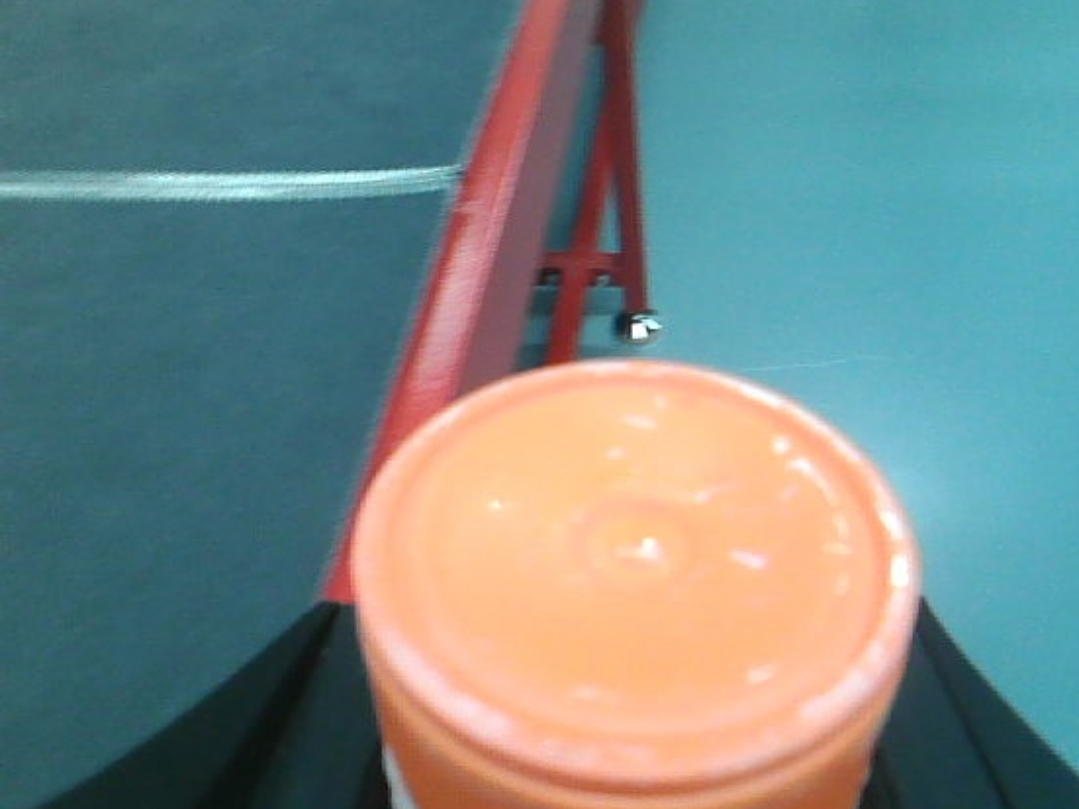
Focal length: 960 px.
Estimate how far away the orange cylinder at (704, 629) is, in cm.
8.3
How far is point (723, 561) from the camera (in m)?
0.09
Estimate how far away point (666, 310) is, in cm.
157.3
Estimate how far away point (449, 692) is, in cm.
7.9
